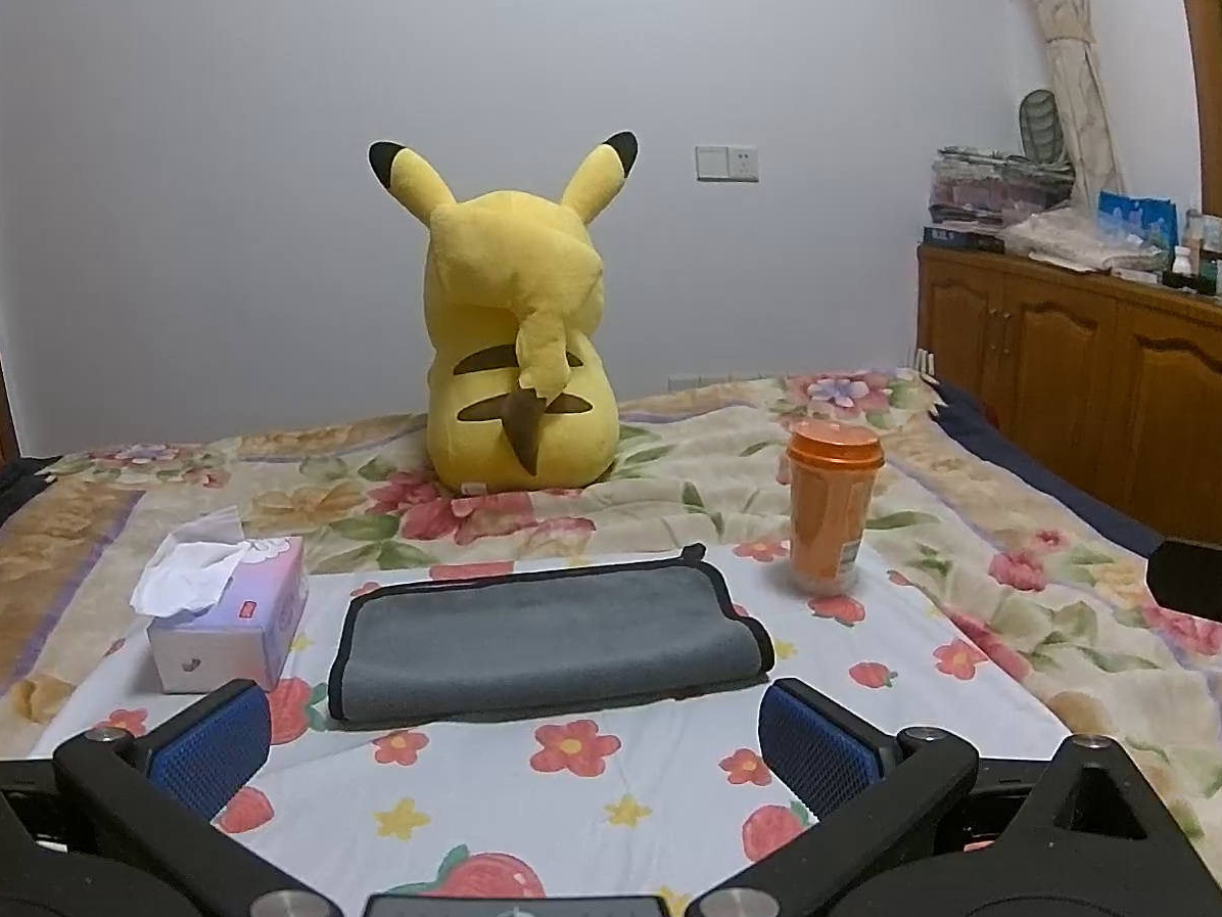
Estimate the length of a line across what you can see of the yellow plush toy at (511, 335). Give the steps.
True span ≈ 35.9 cm
Endpoints: (505, 191), (518, 488)
Apparent span = √((518 - 505)² + (488 - 191)²) = 297 px
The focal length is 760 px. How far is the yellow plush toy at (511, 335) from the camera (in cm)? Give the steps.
Distance = focal length × true span / apparent span = 760 × 35.9 / 297 = 91.9 cm
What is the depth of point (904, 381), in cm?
116.7
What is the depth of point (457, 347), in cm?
90.9
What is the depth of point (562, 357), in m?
0.85
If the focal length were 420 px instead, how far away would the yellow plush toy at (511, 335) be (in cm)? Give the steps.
Distance = focal length × true span / apparent span = 420 × 35.9 / 297 = 50.8 cm
